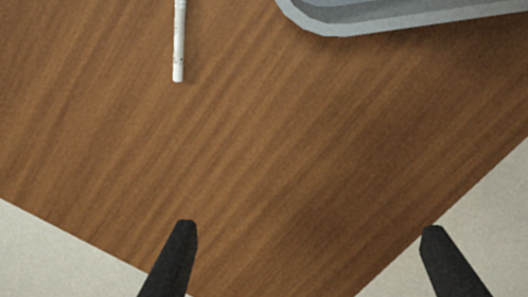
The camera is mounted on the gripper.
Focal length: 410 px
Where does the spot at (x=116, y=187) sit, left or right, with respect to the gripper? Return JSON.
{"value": "left"}
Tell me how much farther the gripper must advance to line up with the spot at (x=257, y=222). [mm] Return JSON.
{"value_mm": 191}
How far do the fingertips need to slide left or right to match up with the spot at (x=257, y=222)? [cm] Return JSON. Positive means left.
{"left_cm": 3.1}
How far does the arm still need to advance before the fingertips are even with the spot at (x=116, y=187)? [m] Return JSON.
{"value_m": 0.191}
